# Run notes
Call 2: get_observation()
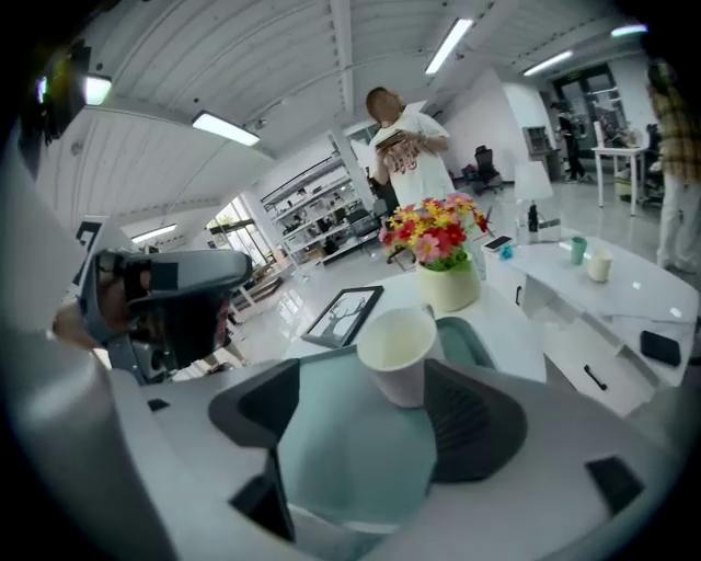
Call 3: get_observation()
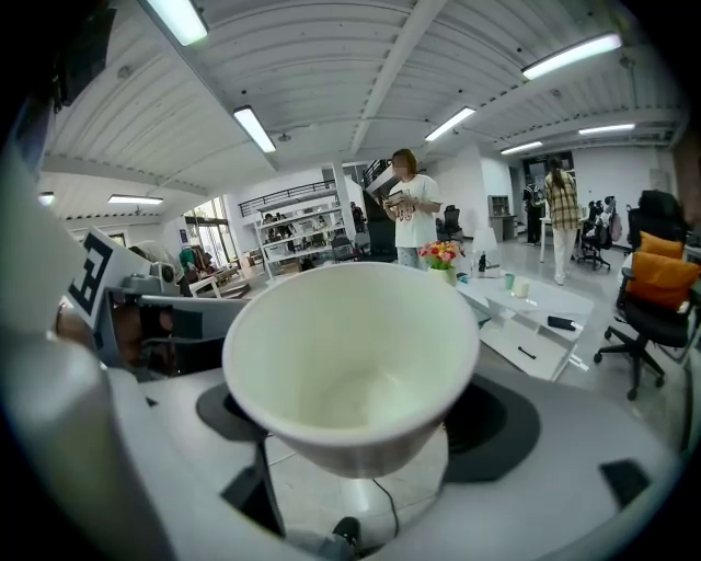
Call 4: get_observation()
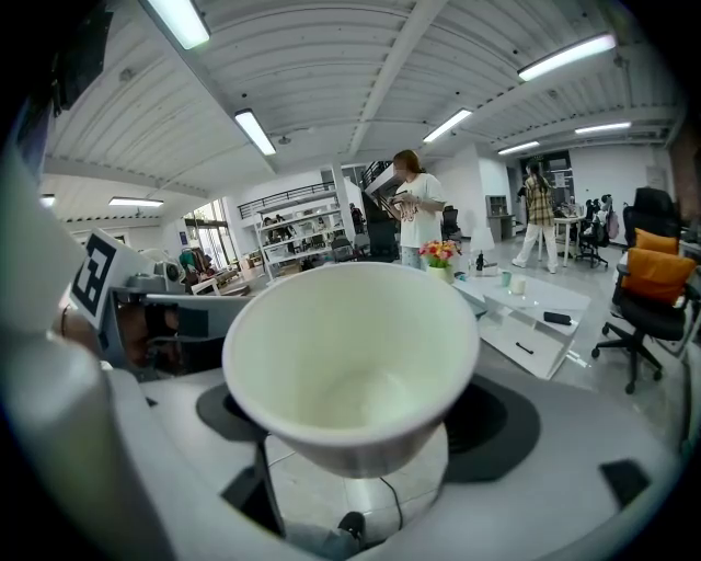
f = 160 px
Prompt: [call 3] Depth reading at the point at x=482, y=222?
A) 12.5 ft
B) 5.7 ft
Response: A) 12.5 ft

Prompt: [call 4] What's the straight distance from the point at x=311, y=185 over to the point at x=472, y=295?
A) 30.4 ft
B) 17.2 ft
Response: B) 17.2 ft

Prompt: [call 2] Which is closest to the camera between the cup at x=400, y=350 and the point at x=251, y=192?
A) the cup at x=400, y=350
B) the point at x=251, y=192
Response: A) the cup at x=400, y=350

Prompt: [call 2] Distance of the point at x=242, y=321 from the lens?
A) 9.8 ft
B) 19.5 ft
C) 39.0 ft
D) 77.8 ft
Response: A) 9.8 ft

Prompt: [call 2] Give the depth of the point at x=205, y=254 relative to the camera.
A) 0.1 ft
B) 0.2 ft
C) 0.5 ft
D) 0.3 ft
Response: D) 0.3 ft

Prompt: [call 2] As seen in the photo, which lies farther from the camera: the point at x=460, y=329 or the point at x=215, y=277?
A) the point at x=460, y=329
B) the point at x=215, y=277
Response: A) the point at x=460, y=329

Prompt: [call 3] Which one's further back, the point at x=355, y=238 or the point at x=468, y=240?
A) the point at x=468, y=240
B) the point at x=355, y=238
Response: A) the point at x=468, y=240

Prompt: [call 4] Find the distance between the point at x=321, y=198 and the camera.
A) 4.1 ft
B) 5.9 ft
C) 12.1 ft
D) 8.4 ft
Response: C) 12.1 ft

